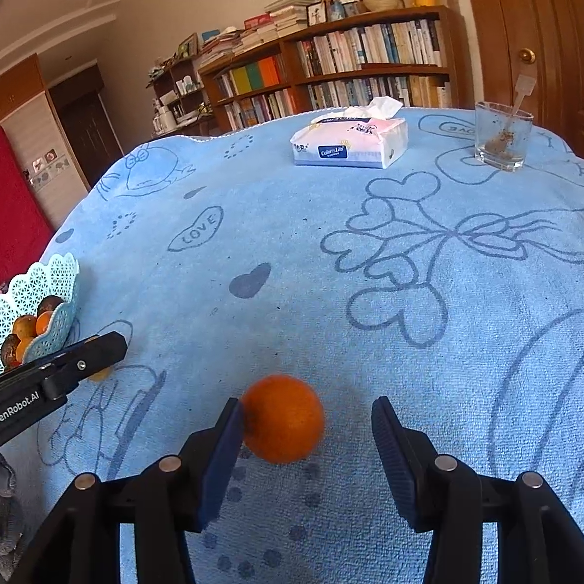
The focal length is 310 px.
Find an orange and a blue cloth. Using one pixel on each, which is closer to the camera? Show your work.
Orange: pixel (283, 410), depth ≈ 12.2 cm
Blue cloth: pixel (528, 318), depth ≈ 14.6 cm
Depths: 12.2 < 14.6
Closer to the camera: orange
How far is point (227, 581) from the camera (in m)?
0.093
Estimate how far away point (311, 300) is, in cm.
19.6
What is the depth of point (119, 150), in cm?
401.4
